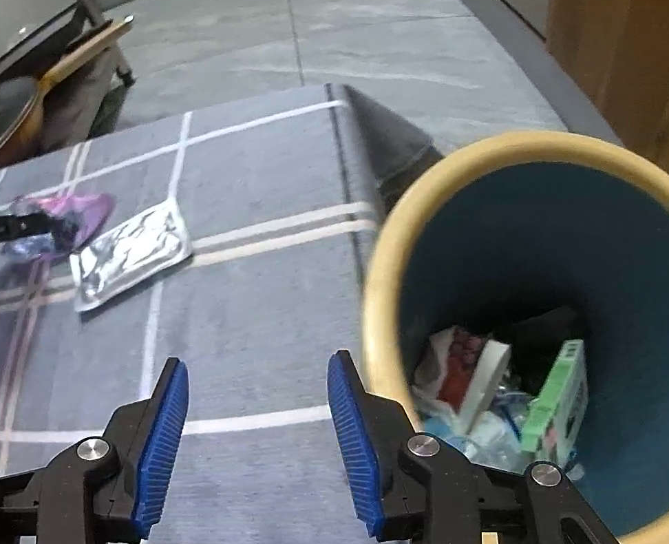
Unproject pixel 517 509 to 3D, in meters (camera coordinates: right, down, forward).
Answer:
(0.039, 0.047, 0.070)

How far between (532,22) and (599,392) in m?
0.64

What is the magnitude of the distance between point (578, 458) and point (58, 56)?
105.8 cm

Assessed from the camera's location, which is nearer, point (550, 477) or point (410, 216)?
point (550, 477)

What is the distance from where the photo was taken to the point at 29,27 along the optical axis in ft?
2.58

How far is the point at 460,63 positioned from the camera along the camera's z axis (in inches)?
30.66

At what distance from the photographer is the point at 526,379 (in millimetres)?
384

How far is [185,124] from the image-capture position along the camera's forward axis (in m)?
0.38

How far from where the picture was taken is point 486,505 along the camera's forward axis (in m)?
0.07

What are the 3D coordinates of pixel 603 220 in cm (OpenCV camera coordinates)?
(21.1, -3.7, 28.0)

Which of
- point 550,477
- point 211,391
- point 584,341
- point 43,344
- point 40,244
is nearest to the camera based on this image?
point 550,477

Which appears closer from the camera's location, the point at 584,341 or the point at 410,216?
the point at 410,216

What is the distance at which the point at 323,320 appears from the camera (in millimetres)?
250

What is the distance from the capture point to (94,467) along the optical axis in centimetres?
6.4

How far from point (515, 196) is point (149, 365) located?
0.28m

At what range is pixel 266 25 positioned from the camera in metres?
0.96

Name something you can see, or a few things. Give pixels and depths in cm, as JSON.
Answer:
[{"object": "green carton", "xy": [559, 401], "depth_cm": 29.9}]

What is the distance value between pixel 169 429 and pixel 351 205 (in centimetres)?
22.3
